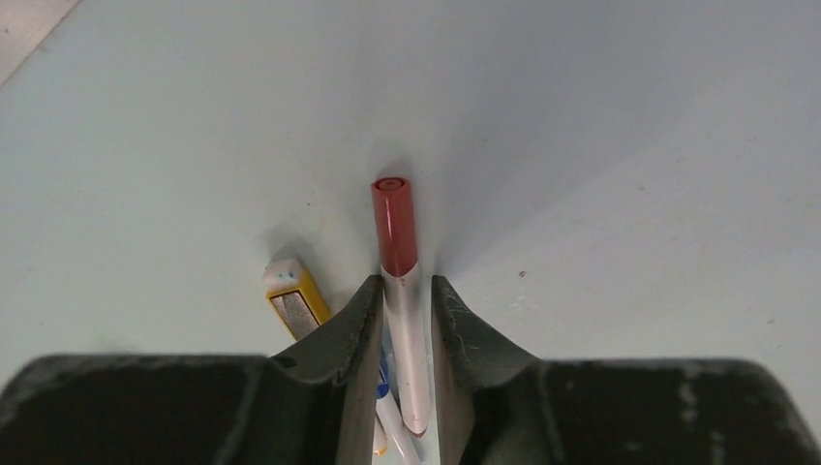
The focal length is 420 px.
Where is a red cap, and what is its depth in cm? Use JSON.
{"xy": [391, 194], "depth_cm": 12.4}
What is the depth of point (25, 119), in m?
0.116
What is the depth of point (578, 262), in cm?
15.3
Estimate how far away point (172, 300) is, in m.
0.152
